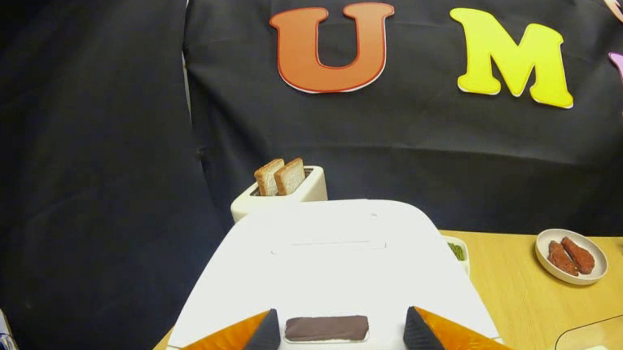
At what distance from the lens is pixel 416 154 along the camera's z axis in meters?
0.555

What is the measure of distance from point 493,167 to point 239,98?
0.645 metres

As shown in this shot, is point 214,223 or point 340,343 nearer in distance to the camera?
point 340,343

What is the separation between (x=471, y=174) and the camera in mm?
526

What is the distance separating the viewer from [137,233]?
0.525 meters

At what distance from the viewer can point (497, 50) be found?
42.5cm

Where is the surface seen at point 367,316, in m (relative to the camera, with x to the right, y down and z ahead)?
(0.035, 0.105, 0.144)

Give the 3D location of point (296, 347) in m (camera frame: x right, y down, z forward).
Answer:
(-0.013, 0.115, 0.123)

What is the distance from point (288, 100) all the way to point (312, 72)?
3.66 inches

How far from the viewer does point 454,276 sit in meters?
0.162

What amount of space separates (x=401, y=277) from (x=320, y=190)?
1.015ft

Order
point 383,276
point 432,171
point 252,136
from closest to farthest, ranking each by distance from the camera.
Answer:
point 383,276 < point 432,171 < point 252,136

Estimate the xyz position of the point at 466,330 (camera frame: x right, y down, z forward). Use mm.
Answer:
(78, 89, 93)

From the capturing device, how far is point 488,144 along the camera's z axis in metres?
0.495

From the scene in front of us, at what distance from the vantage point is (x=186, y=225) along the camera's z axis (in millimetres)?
637

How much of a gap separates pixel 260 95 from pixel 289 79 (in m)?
0.085

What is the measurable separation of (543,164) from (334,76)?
560mm

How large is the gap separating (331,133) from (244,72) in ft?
0.951

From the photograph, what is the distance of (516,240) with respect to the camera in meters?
0.412

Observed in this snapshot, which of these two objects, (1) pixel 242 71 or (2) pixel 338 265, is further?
(1) pixel 242 71

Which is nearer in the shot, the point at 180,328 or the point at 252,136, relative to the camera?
the point at 180,328

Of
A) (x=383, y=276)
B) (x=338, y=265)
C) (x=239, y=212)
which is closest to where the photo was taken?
(x=383, y=276)

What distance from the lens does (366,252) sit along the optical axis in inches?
8.35
